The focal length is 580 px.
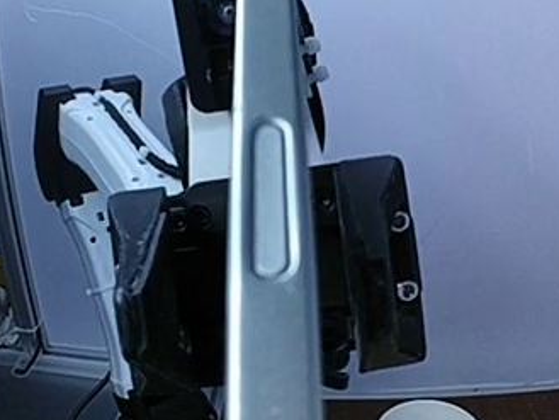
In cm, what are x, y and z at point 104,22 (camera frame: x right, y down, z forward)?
(-20.0, -21.1, 61.2)

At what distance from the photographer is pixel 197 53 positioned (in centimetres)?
19.1

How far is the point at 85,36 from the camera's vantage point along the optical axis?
0.62 metres

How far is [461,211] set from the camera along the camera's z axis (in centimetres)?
67.6

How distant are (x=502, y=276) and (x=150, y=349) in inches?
26.04

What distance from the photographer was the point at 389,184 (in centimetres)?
18.4

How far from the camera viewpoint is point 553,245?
0.69 meters

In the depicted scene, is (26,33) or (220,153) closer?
(220,153)

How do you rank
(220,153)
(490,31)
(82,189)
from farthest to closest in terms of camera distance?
(490,31) → (82,189) → (220,153)

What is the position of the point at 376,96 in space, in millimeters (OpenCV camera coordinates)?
(109, -126, 630)

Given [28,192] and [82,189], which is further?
[28,192]

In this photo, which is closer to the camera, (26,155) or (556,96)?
(556,96)

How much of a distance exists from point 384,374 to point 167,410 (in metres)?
0.35

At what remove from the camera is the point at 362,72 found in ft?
2.04

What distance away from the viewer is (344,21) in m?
0.60

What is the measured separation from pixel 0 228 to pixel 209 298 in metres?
0.63

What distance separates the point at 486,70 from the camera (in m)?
0.61

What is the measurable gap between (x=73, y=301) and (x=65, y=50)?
0.35 meters

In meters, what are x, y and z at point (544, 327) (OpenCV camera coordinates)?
(0.366, 0.167, 0.733)

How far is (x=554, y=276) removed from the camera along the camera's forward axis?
70.5cm

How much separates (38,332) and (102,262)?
0.36 meters

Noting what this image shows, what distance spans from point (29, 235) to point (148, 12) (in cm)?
34.7

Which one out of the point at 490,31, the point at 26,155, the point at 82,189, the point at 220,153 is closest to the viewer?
the point at 220,153
